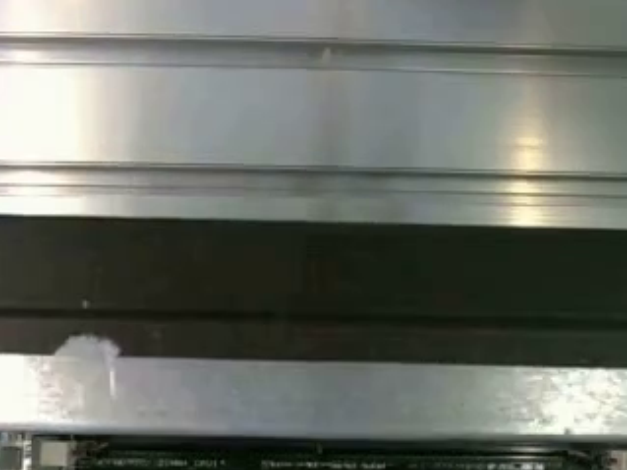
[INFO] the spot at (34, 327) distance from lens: 65 mm
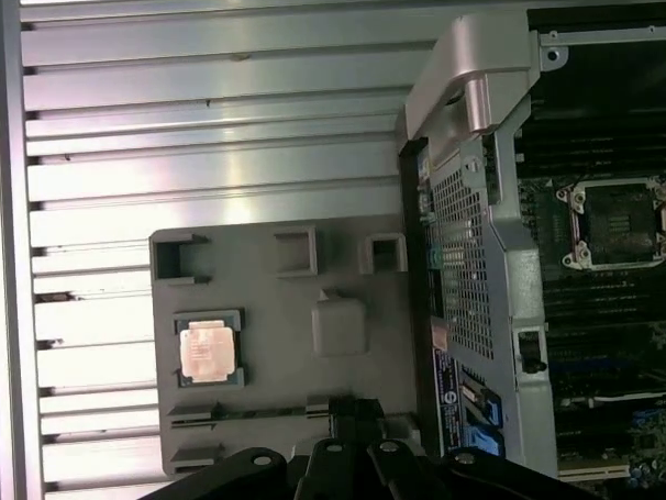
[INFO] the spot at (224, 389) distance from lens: 350 mm
